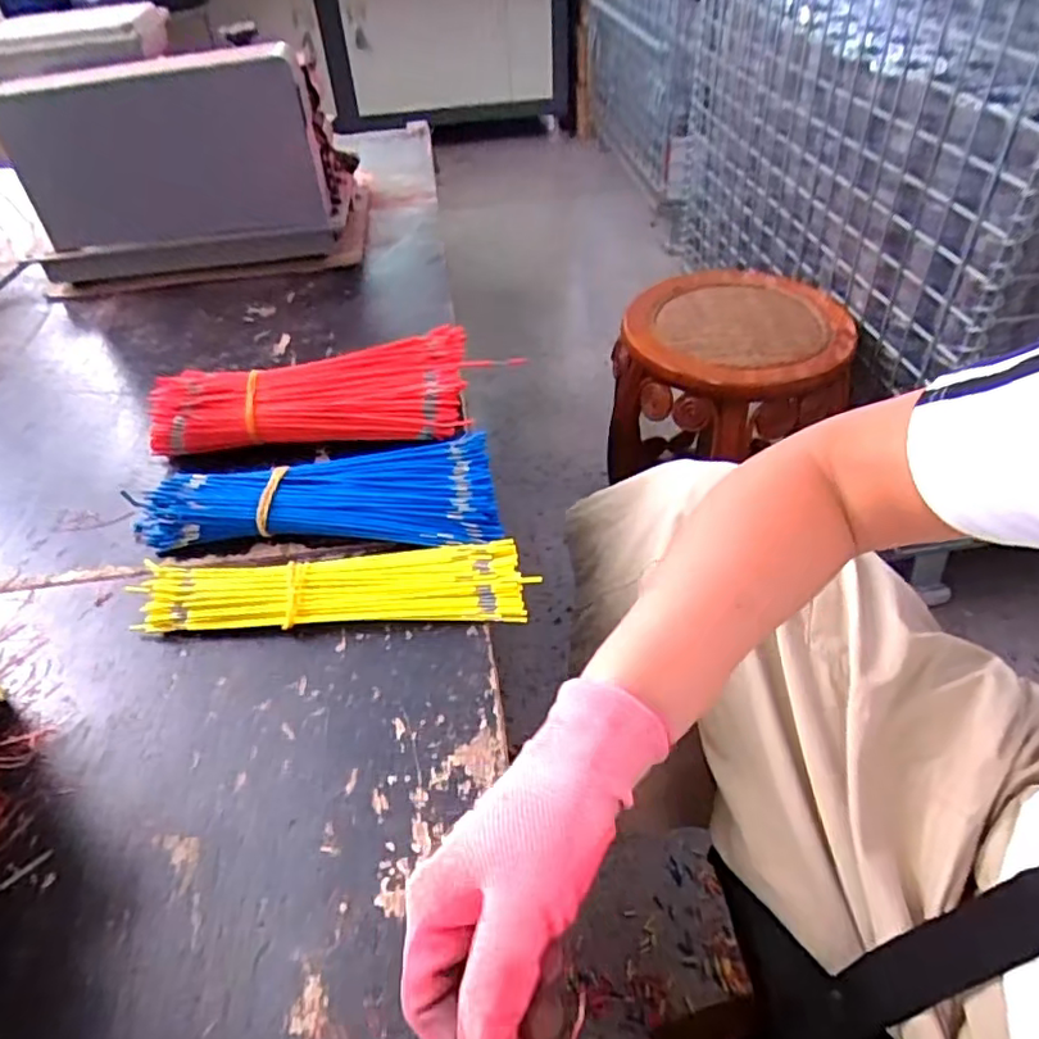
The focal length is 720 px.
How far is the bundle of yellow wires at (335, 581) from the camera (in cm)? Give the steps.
Edges: (132, 589), (541, 578)
Actual size ≈ 26.6 cm
Size in the image = √((541 - 132)² + (589 - 578)²) = 409 px
Depth = focal length · actual size / size in the image = 720 · 26.6 / 409 = 46.8 cm
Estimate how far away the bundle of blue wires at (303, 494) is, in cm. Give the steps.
Edges: (133, 533), (492, 481)
Actual size ≈ 26.3 cm
Size in the image = √((492 - 133)² + (533 - 481)²) = 363 px
Depth = focal length · actual size / size in the image = 720 · 26.3 / 363 = 52.2 cm
